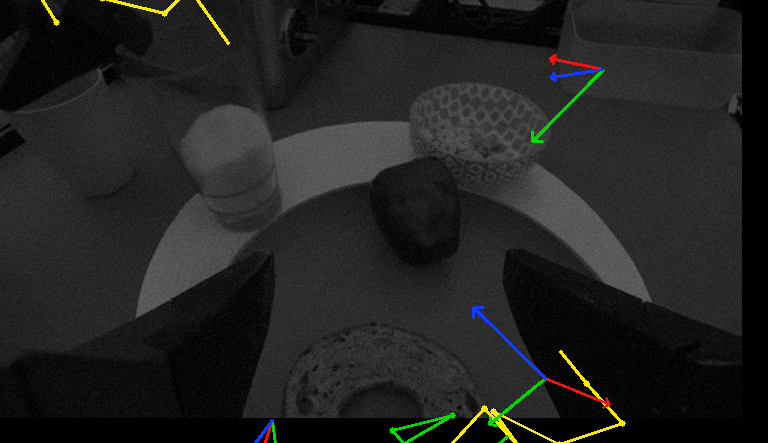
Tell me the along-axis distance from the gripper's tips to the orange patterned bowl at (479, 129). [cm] 31.4 cm
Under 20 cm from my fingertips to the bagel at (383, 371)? yes
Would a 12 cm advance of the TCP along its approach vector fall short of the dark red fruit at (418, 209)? yes
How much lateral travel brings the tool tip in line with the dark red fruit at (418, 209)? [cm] right by 3.4 cm
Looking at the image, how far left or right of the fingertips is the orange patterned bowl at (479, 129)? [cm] right by 12.0 cm
